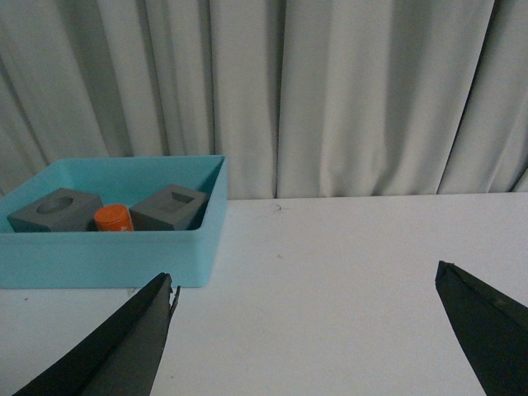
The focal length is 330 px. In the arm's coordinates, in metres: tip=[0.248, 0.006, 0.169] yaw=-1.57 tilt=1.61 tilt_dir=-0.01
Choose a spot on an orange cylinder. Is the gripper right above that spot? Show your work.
Orange cylinder: at (112, 218)
Spot straight below the gripper: below the picture
Gap right in the picture ≈ -0.226 m
Gap up in the picture ≈ 0.319 m
Picture right, in the arm's axes = (cos(yaw), sin(yaw)) = (cos(-1.57), sin(-1.57)) = (0.001, -1.000)
Picture up, in the arm's axes = (-sin(yaw), cos(yaw)) = (1.000, 0.001)
Move = gap right × picture right + gap up × picture up = -0.226 × (0.001, -1.000) + 0.319 × (1.000, 0.001) = (0.319, 0.226) m
Target = tip + move = (0.248, 0.006) + (0.319, 0.226) = (0.567, 0.232) m
Length of the move = √(0.319² + 0.226²) = 0.391 m
Lined up (within 0.02 m)? 0.391 ≥ 0.02, so no
